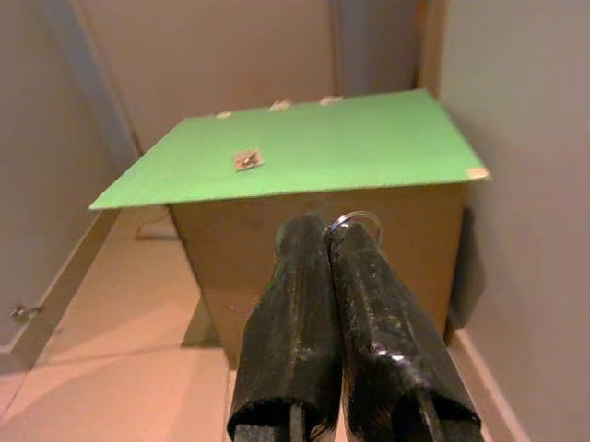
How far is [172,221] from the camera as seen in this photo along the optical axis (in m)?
0.63

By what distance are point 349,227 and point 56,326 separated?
126.8cm

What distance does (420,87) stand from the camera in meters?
1.20

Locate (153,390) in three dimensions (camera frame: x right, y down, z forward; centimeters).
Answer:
(-33.4, 41.4, 87.3)

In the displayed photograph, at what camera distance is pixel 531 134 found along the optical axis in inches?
19.28

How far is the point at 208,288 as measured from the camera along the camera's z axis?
729 millimetres

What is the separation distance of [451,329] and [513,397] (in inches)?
7.64

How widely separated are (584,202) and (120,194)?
0.65m

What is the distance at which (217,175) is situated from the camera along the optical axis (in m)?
0.62

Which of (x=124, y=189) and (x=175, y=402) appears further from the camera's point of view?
(x=175, y=402)

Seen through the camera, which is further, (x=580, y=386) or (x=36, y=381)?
(x=36, y=381)

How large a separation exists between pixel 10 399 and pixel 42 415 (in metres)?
0.12

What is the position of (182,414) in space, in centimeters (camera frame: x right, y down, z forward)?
(-25.0, 44.2, 81.9)

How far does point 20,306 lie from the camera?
100.1 cm

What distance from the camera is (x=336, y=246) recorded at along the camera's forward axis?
8.2 cm

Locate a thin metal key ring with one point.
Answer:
(356, 219)

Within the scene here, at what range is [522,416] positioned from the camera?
62.3 centimetres

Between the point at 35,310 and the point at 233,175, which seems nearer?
the point at 233,175
